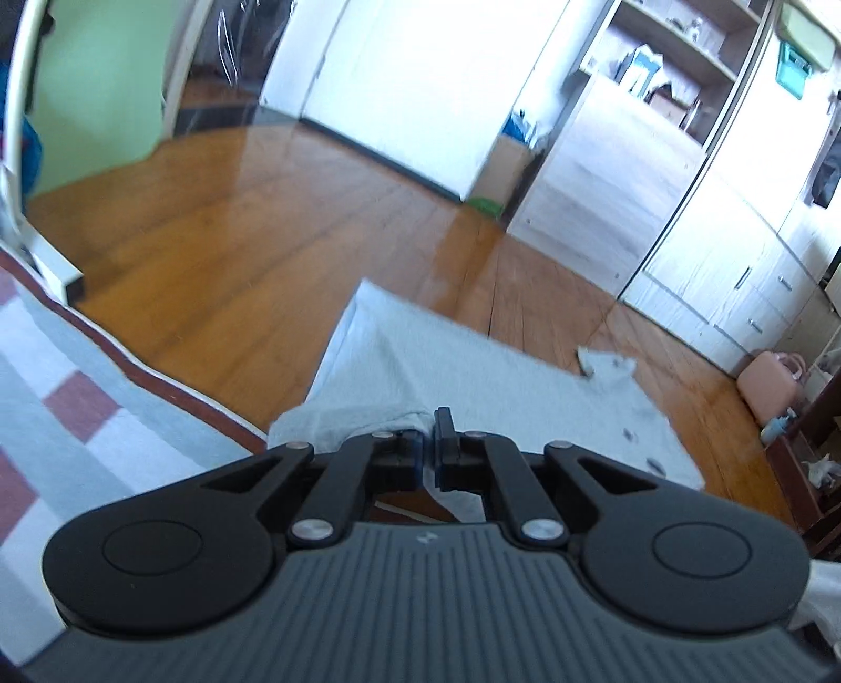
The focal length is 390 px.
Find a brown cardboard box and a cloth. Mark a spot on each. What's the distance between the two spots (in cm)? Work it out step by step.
Brown cardboard box: pixel (509, 157), depth ≈ 108.0 cm
Cloth: pixel (395, 361), depth ≈ 45.9 cm
Offset in the image plane ≈ 63.5 cm
Depth offset = 108.0 − 45.9 = 62.1 cm
Total distance = √(offset in the image plane² + depth offset²) = √(63.5² + 62.1²) = 88.8 cm
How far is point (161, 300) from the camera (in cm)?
36.4
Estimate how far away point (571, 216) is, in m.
1.068
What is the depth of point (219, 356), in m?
0.351
